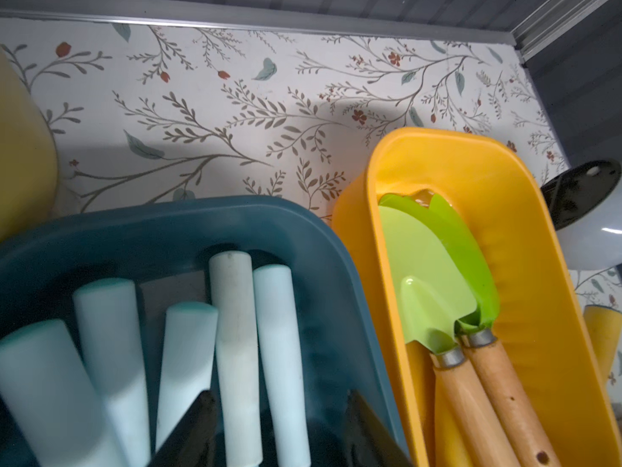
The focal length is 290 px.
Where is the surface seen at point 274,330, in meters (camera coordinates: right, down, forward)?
(-0.021, 0.049, 0.153)

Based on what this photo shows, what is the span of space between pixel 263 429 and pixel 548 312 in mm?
223

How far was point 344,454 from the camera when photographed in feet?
0.551

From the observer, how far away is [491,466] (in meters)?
0.175

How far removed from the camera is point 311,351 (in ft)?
0.599

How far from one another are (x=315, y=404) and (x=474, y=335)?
110 millimetres

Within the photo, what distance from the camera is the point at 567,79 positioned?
0.476 meters

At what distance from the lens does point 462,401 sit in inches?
7.16

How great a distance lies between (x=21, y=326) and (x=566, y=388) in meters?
0.336

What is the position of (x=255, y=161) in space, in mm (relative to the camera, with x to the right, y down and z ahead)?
(-43, -50, 212)

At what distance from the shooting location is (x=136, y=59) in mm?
189

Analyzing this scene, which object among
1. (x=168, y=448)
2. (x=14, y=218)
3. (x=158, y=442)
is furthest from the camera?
(x=158, y=442)

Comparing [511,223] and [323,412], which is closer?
[323,412]

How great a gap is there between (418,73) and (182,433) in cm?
36.2

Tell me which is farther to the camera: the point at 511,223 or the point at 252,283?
the point at 511,223

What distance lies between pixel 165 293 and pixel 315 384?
0.348 ft

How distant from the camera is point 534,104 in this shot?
0.419 meters

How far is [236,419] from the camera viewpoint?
129mm

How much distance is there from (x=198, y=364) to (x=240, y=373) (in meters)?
0.021

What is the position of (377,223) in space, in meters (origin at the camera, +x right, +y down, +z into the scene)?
(0.035, -0.005, 0.160)

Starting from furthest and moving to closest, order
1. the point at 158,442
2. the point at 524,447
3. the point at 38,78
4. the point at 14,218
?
1. the point at 524,447
2. the point at 38,78
3. the point at 158,442
4. the point at 14,218

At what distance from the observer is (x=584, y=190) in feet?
0.883

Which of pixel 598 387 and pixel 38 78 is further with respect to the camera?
pixel 598 387
